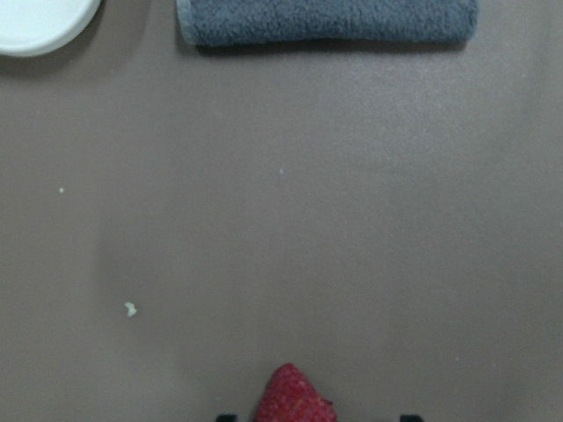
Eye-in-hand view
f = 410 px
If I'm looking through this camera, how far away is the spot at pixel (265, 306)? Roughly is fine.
165 mm

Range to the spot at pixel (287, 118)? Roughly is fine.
170 mm

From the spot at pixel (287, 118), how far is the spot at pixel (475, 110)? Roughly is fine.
77 mm

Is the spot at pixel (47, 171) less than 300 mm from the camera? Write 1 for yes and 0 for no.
1

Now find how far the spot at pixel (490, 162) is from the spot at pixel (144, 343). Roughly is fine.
159 mm

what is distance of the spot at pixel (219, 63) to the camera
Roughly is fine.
173 mm

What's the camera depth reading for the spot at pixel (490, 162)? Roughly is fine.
165 mm

